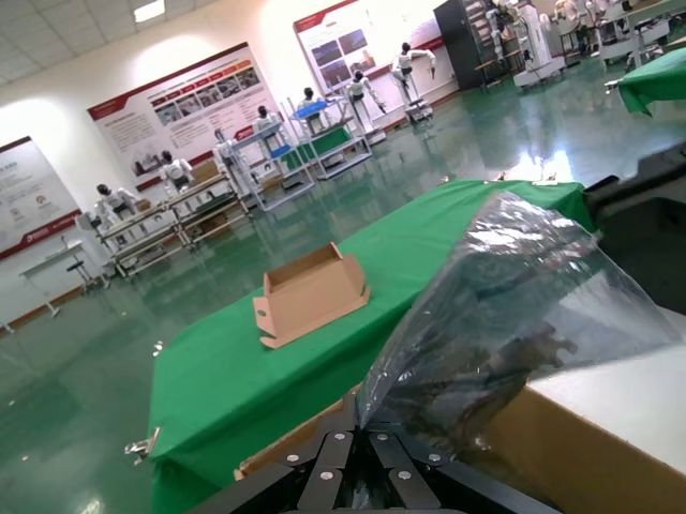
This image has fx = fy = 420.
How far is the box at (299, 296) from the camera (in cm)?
106.4
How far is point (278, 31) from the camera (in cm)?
797.8
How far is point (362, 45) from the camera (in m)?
8.36
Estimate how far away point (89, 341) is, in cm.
459.0
